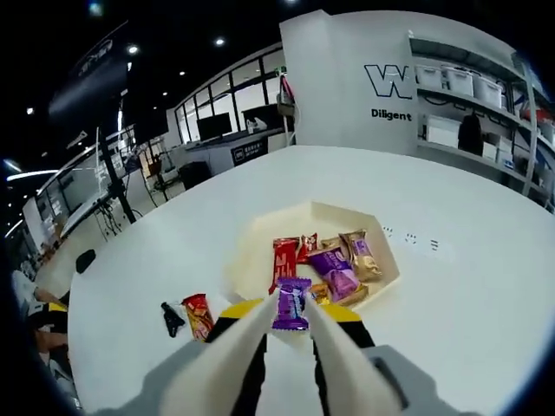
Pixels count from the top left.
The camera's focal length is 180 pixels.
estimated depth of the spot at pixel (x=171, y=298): 19.9 cm
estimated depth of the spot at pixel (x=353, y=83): 176.5 cm
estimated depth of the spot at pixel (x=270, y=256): 24.2 cm
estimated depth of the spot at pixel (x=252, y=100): 326.4 cm
